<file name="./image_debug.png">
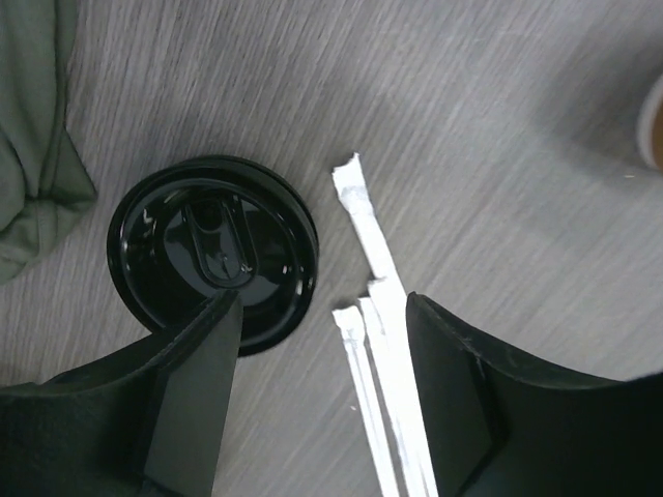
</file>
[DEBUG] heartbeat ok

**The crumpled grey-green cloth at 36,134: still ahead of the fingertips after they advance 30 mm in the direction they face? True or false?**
True

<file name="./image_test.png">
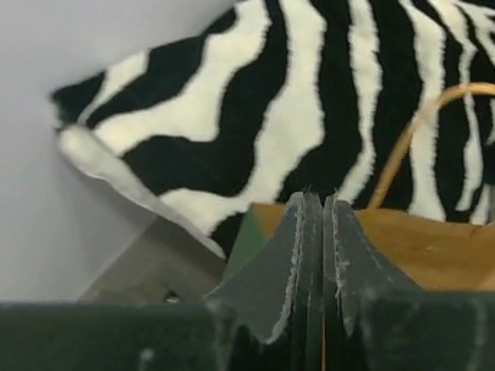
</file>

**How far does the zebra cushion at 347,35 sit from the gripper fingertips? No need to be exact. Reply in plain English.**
The distance separating the zebra cushion at 347,35 from the fingertips is 373 mm.

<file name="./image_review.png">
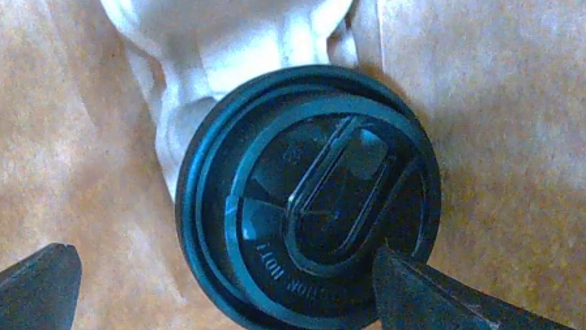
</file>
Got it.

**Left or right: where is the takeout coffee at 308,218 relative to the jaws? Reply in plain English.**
Relative to the end effector, the takeout coffee at 308,218 falls on the right.

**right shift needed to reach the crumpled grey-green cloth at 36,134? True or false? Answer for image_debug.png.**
False

